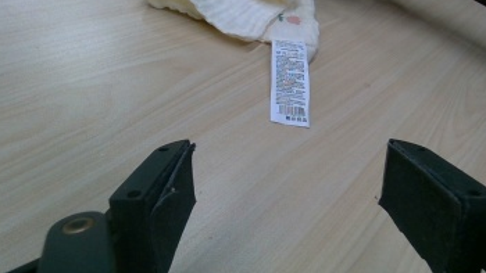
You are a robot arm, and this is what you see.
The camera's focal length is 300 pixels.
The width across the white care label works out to 2.9 centimetres.
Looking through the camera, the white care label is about 21.8 centimetres away.
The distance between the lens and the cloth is 27.9 centimetres.
